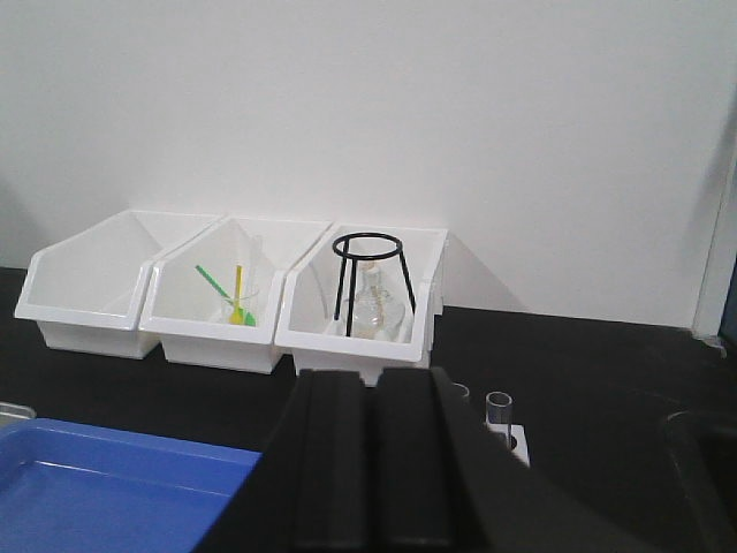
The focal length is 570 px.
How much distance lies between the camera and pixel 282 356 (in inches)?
26.20

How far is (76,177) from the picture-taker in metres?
0.853

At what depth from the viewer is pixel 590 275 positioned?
0.733m

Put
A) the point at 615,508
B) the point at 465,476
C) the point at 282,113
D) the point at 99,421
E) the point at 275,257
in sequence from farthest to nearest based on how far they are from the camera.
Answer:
the point at 275,257, the point at 282,113, the point at 99,421, the point at 615,508, the point at 465,476

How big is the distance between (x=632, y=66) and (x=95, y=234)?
69.7cm

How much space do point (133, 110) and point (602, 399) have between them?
0.698 metres

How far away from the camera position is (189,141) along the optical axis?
2.593 ft

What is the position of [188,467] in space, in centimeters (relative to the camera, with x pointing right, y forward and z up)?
(-14.8, 47.4, -17.4)

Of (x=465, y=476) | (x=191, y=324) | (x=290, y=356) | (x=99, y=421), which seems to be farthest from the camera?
(x=290, y=356)

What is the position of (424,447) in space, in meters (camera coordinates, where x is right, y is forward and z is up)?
(0.009, 0.090, -0.030)

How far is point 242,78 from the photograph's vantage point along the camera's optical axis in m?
0.740

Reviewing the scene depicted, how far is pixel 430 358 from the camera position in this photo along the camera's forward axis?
659mm

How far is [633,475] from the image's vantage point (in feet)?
1.622

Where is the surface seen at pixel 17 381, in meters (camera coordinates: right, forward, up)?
(-0.386, 0.635, -0.137)

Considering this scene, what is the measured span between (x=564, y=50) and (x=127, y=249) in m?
0.636

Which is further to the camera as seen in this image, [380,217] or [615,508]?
[380,217]

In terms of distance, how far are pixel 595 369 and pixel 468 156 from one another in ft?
0.963

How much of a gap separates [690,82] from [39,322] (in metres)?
0.790

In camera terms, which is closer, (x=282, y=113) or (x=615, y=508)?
(x=615, y=508)

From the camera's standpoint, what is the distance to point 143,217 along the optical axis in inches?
33.03

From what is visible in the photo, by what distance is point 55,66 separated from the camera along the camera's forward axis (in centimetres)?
79.3

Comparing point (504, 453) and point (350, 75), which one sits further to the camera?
point (350, 75)

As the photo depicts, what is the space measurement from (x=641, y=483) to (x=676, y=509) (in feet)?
0.107
